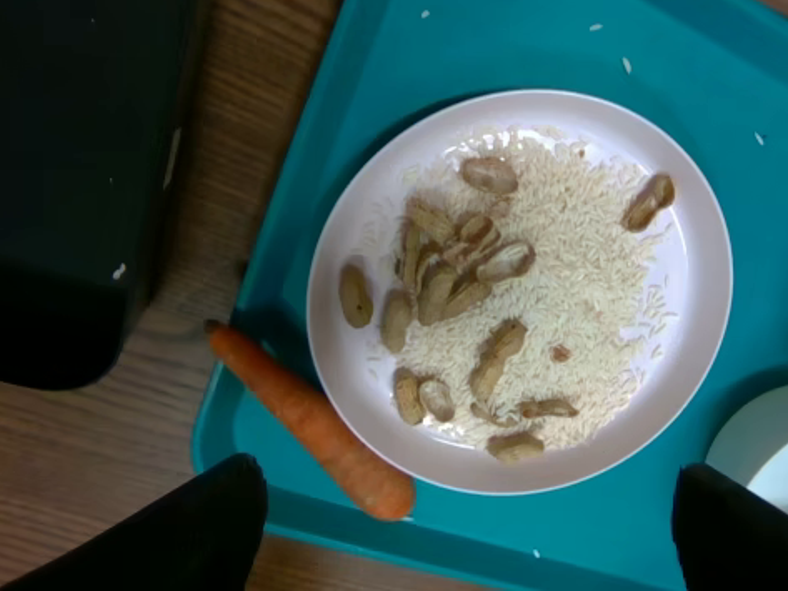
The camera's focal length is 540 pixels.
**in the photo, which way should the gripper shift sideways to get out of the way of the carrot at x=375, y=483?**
Right.

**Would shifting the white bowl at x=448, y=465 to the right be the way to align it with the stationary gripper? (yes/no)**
Yes.

